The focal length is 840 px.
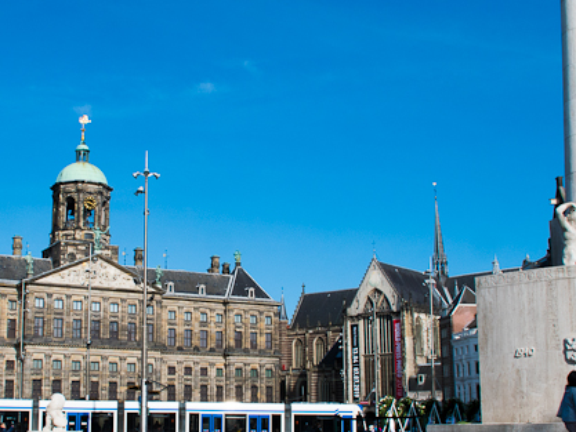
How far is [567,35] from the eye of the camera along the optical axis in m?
14.2

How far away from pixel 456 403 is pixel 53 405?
14.0m

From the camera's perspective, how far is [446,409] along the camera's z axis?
115 feet

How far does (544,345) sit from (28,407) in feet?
110

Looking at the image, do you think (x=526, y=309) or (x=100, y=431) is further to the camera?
(x=100, y=431)

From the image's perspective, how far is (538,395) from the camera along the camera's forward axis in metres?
12.5

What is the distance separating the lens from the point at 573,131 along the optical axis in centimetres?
1374

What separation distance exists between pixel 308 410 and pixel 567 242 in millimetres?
32209

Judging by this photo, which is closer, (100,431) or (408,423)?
(408,423)

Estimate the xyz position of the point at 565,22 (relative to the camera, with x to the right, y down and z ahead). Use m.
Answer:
(4.46, -3.12, 14.29)

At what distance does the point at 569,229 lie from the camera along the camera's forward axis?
12909mm

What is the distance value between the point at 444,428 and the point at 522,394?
1310 mm

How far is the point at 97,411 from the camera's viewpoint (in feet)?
131

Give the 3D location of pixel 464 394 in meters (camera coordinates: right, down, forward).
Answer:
(16.48, 16.76, 80.53)

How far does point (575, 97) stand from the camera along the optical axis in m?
13.8

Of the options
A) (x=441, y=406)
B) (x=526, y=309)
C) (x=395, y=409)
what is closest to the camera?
(x=526, y=309)

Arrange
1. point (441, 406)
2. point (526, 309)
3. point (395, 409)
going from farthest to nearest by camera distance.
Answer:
1. point (441, 406)
2. point (395, 409)
3. point (526, 309)

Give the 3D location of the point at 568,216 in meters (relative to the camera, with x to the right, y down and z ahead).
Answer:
(4.14, 0.01, 13.02)

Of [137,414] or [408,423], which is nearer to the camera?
[408,423]

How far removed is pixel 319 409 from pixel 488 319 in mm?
31743

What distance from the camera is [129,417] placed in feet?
134

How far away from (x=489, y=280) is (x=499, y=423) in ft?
7.00

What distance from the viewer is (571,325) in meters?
12.4
